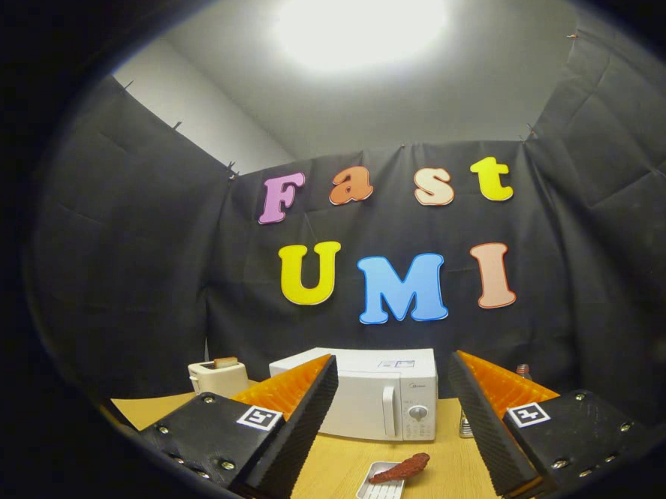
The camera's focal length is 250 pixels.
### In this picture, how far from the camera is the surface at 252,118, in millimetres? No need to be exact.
2409mm.

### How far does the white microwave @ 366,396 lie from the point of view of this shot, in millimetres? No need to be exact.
422mm.

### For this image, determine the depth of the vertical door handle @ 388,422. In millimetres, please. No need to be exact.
376mm.

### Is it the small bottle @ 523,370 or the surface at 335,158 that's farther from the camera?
The surface at 335,158.

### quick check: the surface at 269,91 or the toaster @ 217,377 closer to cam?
The toaster @ 217,377.

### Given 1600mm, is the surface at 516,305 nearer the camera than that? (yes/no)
Yes.

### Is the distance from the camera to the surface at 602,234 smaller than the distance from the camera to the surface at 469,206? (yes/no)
Yes.

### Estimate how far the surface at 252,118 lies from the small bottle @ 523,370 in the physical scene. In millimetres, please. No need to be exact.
3243mm.

